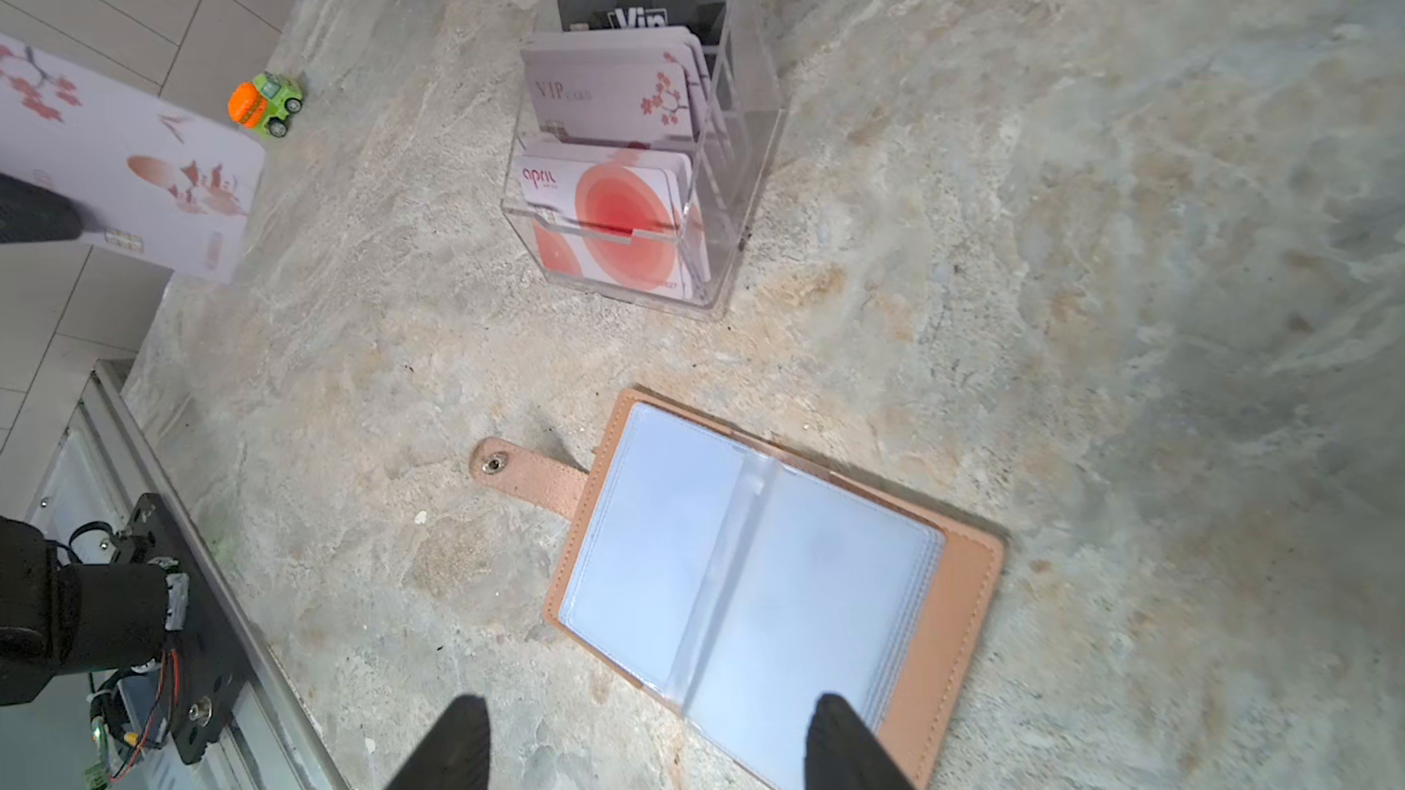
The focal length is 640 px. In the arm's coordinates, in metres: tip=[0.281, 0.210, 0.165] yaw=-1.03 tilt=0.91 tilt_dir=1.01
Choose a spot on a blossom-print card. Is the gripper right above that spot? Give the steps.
Blossom-print card: at (153, 170)
Spot straight below the gripper: (864, 650)
Gap right in the picture ≈ -0.144 m
Gap up in the picture ≈ 0.121 m
Picture right, in the arm's axes = (cos(yaw), sin(yaw)) = (cos(-1.03), sin(-1.03)) = (0.515, -0.857)
Picture up, in the arm's axes = (-sin(yaw), cos(yaw)) = (0.857, 0.515)
Move = gap right × picture right + gap up × picture up = -0.144 × (0.515, -0.857) + 0.121 × (0.857, 0.515) = (0.030, 0.186) m
Target = tip + move = (0.281, 0.210) + (0.030, 0.186) = (0.311, 0.396) m
Length of the move = √(0.030² + 0.186²) = 0.188 m
Lined up (within 0.02 m)? 0.188 ≥ 0.02, so no
